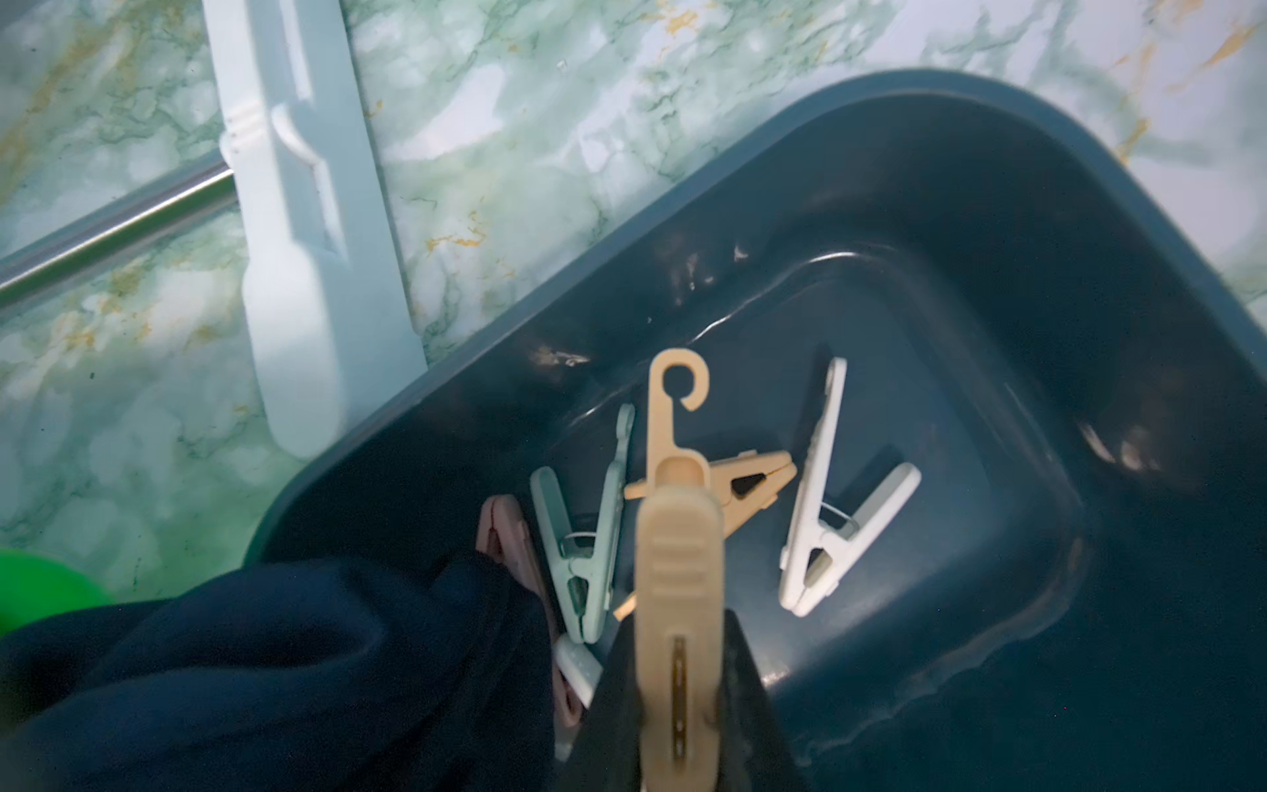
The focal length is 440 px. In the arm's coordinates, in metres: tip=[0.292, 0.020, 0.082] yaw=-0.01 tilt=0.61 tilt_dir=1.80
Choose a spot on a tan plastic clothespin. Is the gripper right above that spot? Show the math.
Tan plastic clothespin: pixel (693, 556)
Going straight down, the gripper lands at: (660, 639)
Gap right in the picture ~ 0.010 m
Gap up in the picture ~ 0.023 m
Picture right, in the arm's axes = (cos(yaw), sin(yaw)) = (cos(-0.01), sin(-0.01)) = (1.000, -0.010)
Picture up, in the arm's axes = (-sin(yaw), cos(yaw)) = (0.010, 1.000)
Move = gap right * picture right + gap up * picture up = 0.010 * (1.000, -0.010) + 0.023 * (0.010, 1.000) = (0.010, 0.023) m
Goal = tip + move = (0.292, 0.020) + (0.010, 0.023) = (0.302, 0.043) m
Length of the move = sqrt(0.010**2 + 0.023**2) = 0.025 m
Lined up (within 0.02 m)? 0.025 >= 0.02, so no
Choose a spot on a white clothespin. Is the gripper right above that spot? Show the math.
White clothespin: pixel (807, 581)
Going straight down, the gripper lands at: (660, 639)
Gap right in the picture ~ 0.039 m
Gap up in the picture ~ -0.002 m
Picture right, in the arm's axes = (cos(yaw), sin(yaw)) = (cos(-0.01), sin(-0.01)) = (1.000, -0.010)
Picture up, in the arm's axes = (-sin(yaw), cos(yaw)) = (0.010, 1.000)
Move = gap right * picture right + gap up * picture up = 0.039 * (1.000, -0.010) + (-0.002) * (0.010, 1.000) = (0.039, -0.002) m
Goal = tip + move = (0.292, 0.020) + (0.039, -0.002) = (0.331, 0.018) m
Length of the move = sqrt(0.039**2 + (-0.002)**2) = 0.039 m
Lined up (within 0.02 m)? 0.039 >= 0.02, so no
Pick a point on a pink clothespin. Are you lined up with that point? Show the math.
Pink clothespin: pixel (503, 540)
Going straight down, the gripper lands at: (660, 639)
Gap right in the picture ~ -0.064 m
Gap up in the picture ~ 0.007 m
Picture right, in the arm's axes = (cos(yaw), sin(yaw)) = (cos(-0.01), sin(-0.01)) = (1.000, -0.010)
Picture up, in the arm's axes = (-sin(yaw), cos(yaw)) = (0.010, 1.000)
Move = gap right * picture right + gap up * picture up = -0.064 * (1.000, -0.010) + 0.007 * (0.010, 1.000) = (-0.064, 0.008) m
Goal = tip + move = (0.292, 0.020) + (-0.064, 0.008) = (0.228, 0.028) m
Length of the move = sqrt((-0.064)**2 + 0.008**2) = 0.064 m
Lined up (within 0.02 m)? 0.064 >= 0.02, so no
